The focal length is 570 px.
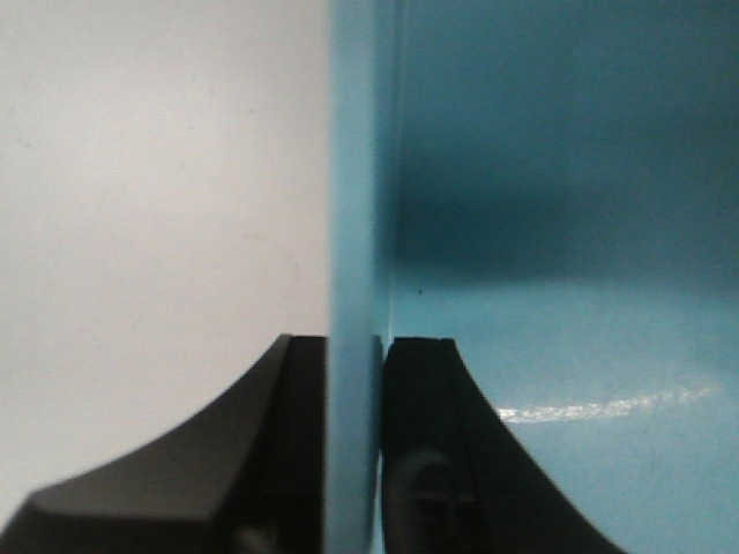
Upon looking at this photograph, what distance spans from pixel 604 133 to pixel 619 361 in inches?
2.64

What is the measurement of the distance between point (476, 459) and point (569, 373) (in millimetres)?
112

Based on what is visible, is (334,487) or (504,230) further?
(504,230)

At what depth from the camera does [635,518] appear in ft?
0.590

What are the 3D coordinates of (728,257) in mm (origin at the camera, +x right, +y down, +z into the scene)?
(105, 2, 162)

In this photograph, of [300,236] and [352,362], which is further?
[300,236]

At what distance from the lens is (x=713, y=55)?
0.505 feet

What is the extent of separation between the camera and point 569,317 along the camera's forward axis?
17.0 centimetres

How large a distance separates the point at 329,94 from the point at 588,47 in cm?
8.2

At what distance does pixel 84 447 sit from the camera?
0.751 ft

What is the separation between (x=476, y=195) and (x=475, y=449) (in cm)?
10.6

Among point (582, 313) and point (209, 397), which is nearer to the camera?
point (582, 313)

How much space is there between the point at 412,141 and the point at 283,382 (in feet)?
0.331

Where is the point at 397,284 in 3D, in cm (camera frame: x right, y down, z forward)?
(1.3, 1.0, 18.0)

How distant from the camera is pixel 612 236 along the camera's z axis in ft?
0.541

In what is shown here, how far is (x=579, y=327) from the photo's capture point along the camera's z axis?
0.558ft

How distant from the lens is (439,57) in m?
0.165

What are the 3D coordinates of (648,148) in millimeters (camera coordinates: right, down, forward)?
(81, -29, 159)

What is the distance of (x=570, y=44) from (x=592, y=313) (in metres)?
0.077

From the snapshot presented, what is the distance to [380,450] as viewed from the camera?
0.078 meters

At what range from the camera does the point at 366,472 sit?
7.0 cm

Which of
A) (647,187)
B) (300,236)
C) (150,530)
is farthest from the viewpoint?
(300,236)

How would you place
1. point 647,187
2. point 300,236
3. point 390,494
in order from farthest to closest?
1. point 300,236
2. point 647,187
3. point 390,494
